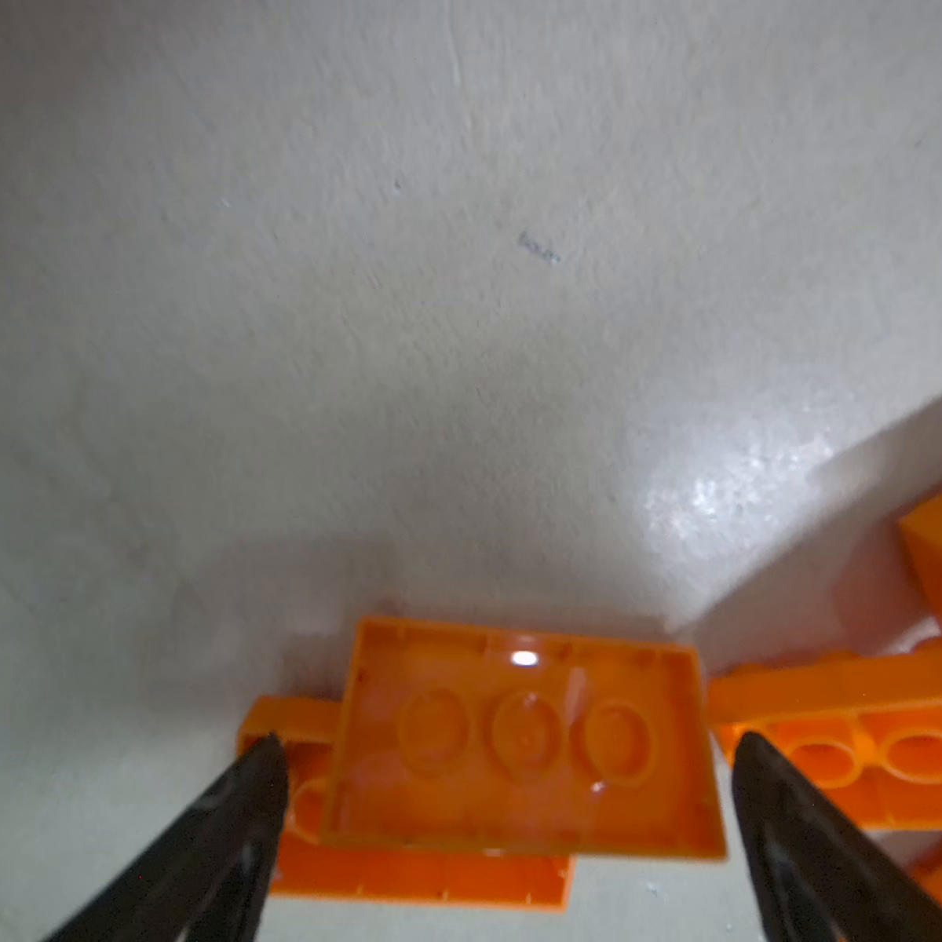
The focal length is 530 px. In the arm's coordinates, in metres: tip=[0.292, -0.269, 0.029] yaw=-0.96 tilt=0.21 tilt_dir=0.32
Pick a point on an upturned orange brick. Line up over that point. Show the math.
Upturned orange brick: pixel (523, 746)
Where the gripper would land: (503, 759)
Offset right in the picture ≈ 0.003 m
Offset up in the picture ≈ 0.008 m
Picture right, in the arm's axes = (cos(yaw), sin(yaw)) = (cos(-0.96), sin(-0.96)) = (0.574, -0.819)
Picture up, in the arm's axes = (-sin(yaw), cos(yaw)) = (0.819, 0.574)
Move = offset right * picture right + offset up * picture up = 0.003 * (0.574, -0.819) + 0.008 * (0.819, 0.574) = (0.008, 0.002) m
Goal = tip + move = (0.292, -0.269) + (0.008, 0.002) = (0.300, -0.267) m
Distance to move = sqrt(0.008^2 + 0.002^2) = 0.008 m
Lined up already (within 0.02 m)? 0.008 < 0.02, so yes
